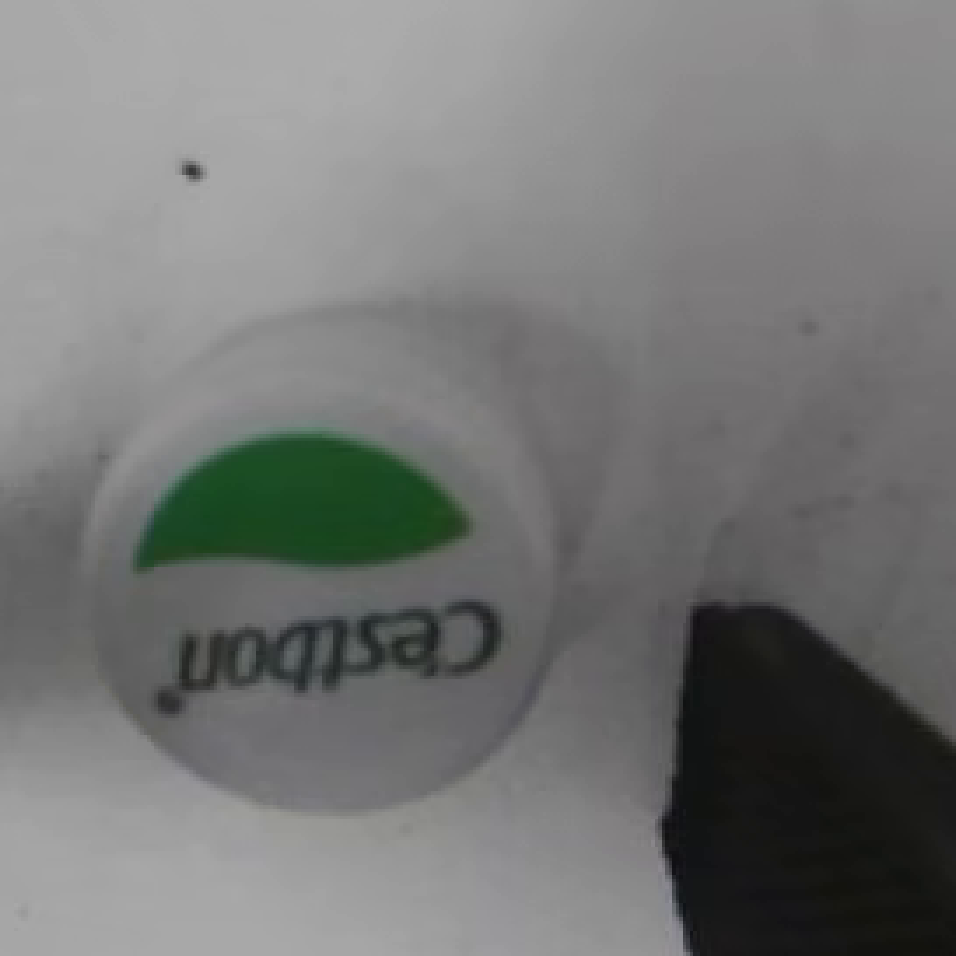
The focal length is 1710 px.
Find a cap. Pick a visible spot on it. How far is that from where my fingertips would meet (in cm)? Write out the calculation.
Where the fingertips would meet: pixel (257, 751), depth ≈ 12.1 cm
Cap: pixel (327, 555), depth ≈ 11.0 cm
Ahead = object depth - fingertip depth = 11.0 - 12.1 = -1.1 cm
Right of the fingertips ≈ 0.5 cm
Down from the fingertips ≈ -1.5 cm
Straight-line distance = sqrt(ahead^2 + right^2 + down^2) = sqrt((-1.1)^2 + 0.5^2 + (-1.5)^2) = 1.9 cm
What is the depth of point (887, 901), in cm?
8.8
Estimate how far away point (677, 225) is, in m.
0.107
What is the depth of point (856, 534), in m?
0.112
